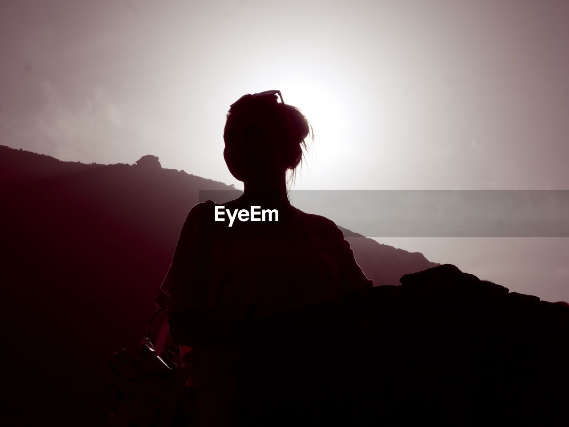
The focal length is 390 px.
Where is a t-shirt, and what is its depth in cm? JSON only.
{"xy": [260, 263], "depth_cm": 83.9}
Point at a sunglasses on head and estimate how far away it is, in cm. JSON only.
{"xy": [266, 94], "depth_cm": 104.0}
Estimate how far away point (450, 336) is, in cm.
58.3
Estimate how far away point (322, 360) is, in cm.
59.2
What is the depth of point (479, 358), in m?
0.574
